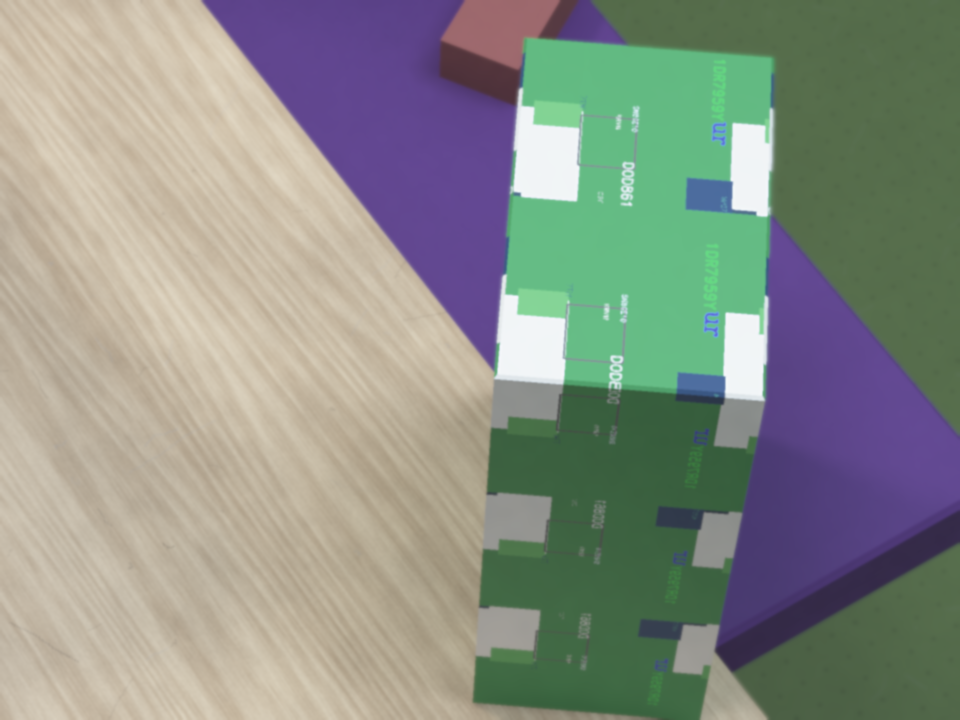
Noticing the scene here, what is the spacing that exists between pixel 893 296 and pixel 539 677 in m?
1.128

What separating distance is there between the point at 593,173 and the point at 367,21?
25.2cm

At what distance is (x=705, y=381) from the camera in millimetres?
683

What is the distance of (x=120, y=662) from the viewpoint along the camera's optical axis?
0.819 metres

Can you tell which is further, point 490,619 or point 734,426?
point 490,619

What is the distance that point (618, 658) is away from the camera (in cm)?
78.8

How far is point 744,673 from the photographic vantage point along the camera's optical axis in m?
1.742

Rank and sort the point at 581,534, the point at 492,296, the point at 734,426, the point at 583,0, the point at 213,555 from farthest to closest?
1. the point at 583,0
2. the point at 492,296
3. the point at 213,555
4. the point at 581,534
5. the point at 734,426

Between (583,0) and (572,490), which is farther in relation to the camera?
(583,0)

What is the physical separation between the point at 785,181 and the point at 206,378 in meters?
1.112

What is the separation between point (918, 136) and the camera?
1.966 m

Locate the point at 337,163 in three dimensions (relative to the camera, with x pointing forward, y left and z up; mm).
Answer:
(920, 43, 60)

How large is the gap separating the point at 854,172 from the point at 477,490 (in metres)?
1.132

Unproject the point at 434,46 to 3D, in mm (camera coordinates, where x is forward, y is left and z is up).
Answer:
(947, 14, 98)

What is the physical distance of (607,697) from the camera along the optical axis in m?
0.806

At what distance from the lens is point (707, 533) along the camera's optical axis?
732 millimetres

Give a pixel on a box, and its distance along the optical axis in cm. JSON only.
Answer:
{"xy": [624, 375], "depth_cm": 68.4}

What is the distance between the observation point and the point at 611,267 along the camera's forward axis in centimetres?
70.0
